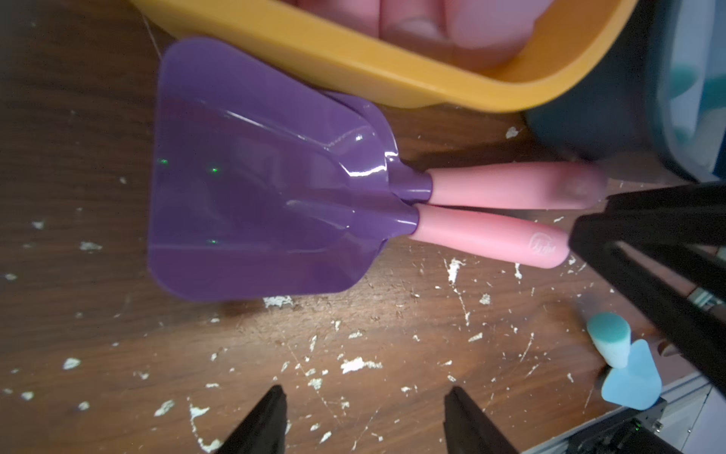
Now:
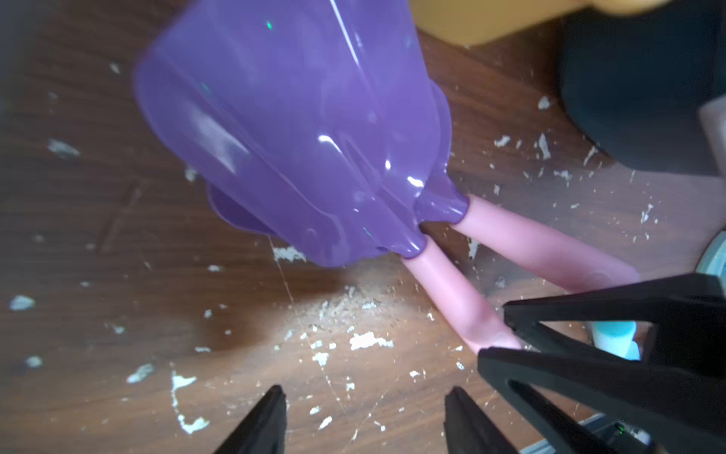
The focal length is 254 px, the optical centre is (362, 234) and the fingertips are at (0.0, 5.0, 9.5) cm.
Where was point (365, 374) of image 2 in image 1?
[358, 393]
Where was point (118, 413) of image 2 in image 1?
[150, 440]
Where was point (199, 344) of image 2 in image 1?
[209, 381]
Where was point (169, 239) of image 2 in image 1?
[177, 302]
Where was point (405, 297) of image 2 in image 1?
[388, 325]
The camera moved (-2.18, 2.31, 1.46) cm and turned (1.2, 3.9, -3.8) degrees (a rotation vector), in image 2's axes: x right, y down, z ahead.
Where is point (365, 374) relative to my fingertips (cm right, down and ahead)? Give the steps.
In image 1: (358, 393)
Lens distortion: small
Without the rotation = (358, 393) rotated by (-1.2, -3.9, 3.8) degrees = (330, 400)
Shift in x = 330 - 365 = -35 px
Pixels from centre = 330 - 362 = -32 px
Depth = (focal length * move right - pixels from centre * move ahead) / shift = (254 * (-2.18) - (-32) * 1.46) / (-35) = (-553.72 - (-46.72)) / (-35) = -507 / (-35) = 14.5 cm
Right of the camera ≈ 0.2 cm
Down from the camera ≈ 7.5 cm
From the fingertips = (right, down, depth) - fingertips = (0.2, 7.5, 14.5) - (0.0, 5.0, 9.5) = (0.2, 2.5, 5.0) cm
Between the fingers? no
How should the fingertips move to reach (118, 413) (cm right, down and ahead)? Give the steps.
In image 1: (150, 440)
Lens distortion: small, but non-square pixels can throw off triangulation
Depth by eye ≈ 10.0 cm
Right of the camera ≈ -9.7 cm
Down from the camera ≈ 6.6 cm
From the fingertips = (right, down, depth) - fingertips = (-9.7, 6.6, 10.0) - (0.0, 5.0, 9.5) = (-9.7, 1.6, 0.5) cm
Between the fingers? no
